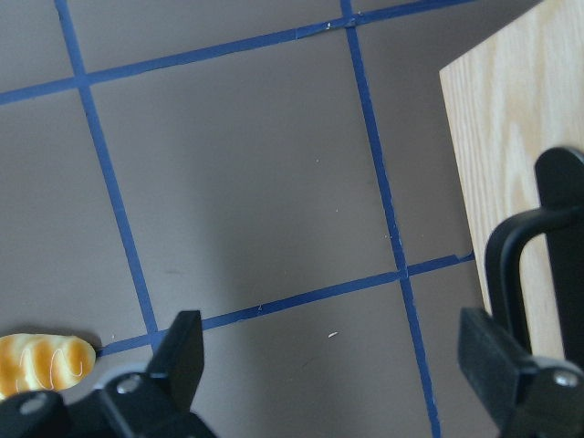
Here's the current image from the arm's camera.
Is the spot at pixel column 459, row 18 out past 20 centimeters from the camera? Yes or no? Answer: yes
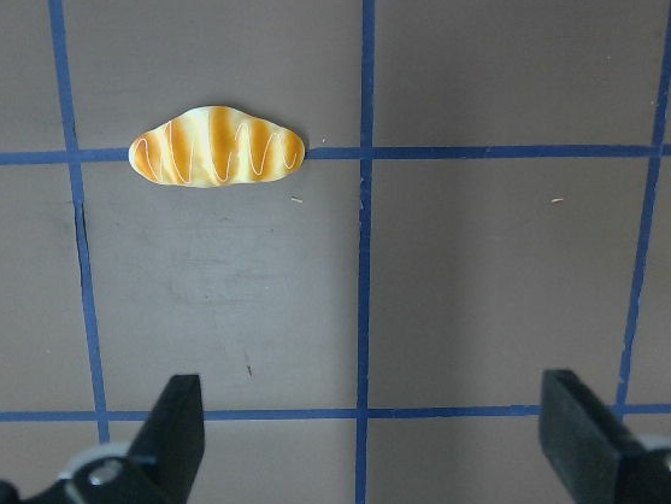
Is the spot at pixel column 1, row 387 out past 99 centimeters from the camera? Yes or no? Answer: no
